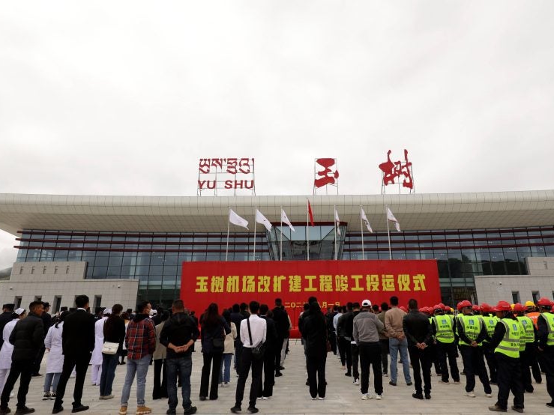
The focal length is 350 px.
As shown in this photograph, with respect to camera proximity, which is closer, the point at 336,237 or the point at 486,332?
the point at 486,332

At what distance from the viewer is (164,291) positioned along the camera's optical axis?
91.9 ft

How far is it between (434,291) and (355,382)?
13360mm

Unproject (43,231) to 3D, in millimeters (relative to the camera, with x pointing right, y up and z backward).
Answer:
(-18897, -1942, -30008)

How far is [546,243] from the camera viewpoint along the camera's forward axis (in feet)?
85.6

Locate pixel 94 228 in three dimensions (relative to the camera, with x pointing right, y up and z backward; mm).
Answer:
(-14435, -1661, -29018)

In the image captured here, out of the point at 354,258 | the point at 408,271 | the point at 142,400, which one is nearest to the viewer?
the point at 142,400

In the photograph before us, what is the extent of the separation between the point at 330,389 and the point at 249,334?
2747mm

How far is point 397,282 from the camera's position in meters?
19.6

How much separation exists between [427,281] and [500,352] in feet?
47.9

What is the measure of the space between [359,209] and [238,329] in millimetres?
17760

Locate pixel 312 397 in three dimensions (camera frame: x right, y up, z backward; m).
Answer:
(0.69, -3.56, -6.48)

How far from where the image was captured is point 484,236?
27.2m

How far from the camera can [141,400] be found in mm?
5846

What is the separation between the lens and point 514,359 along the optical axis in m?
5.73

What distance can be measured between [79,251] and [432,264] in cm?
2678

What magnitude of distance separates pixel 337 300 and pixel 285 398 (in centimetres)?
1342

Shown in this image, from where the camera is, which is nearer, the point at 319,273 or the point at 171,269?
the point at 319,273

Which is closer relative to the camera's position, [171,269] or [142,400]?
[142,400]

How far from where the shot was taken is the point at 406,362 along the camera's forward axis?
7.89m

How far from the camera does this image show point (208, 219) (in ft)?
87.4

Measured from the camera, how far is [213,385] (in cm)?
682

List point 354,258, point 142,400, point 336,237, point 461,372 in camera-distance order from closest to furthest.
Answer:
1. point 142,400
2. point 461,372
3. point 336,237
4. point 354,258
